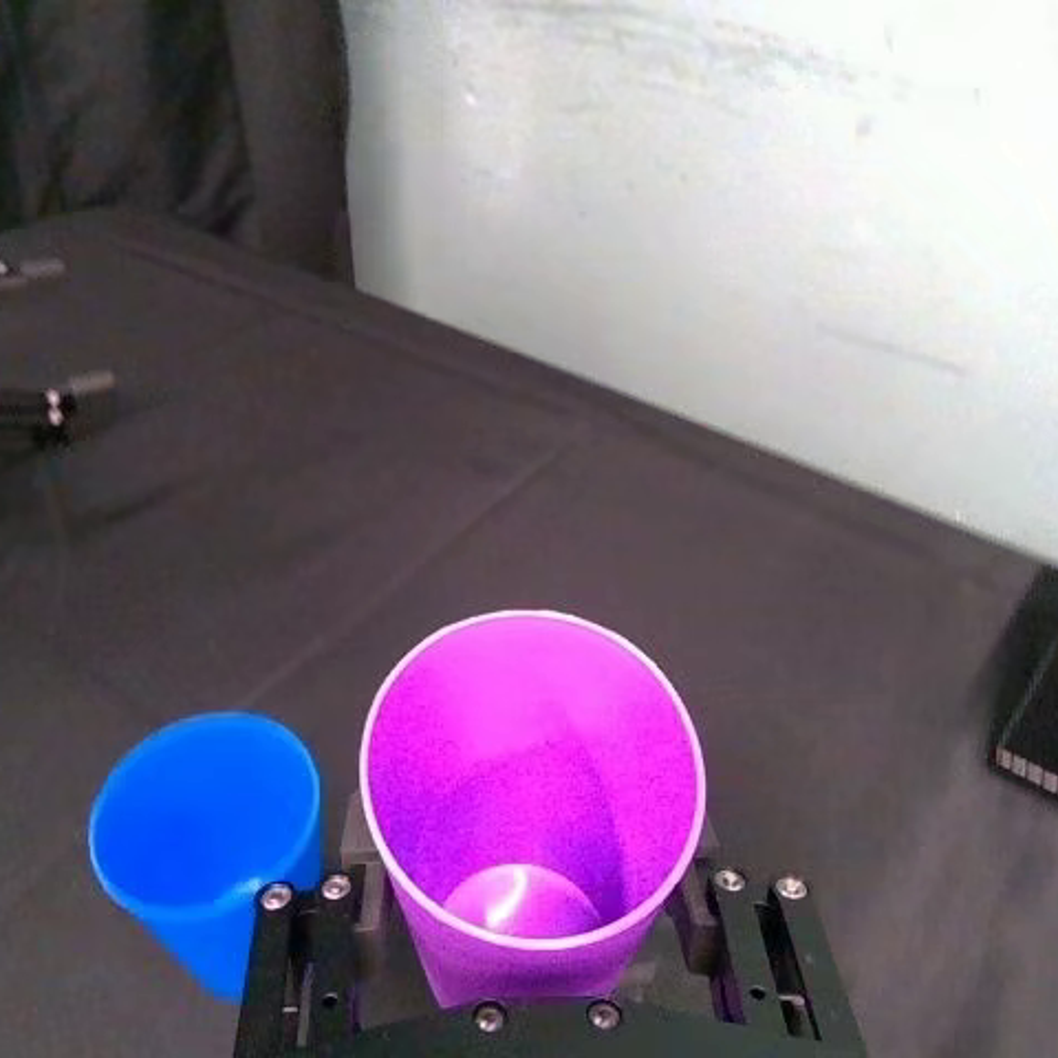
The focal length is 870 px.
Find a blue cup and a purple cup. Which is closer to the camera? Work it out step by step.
Blue cup: at (203, 816), depth ≈ 28.6 cm
Purple cup: at (532, 765), depth ≈ 18.7 cm
Comparison: 18.7 < 28.6
Closer: purple cup
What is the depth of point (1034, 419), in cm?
64.7
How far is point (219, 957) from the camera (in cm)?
24.6
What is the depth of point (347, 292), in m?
0.681
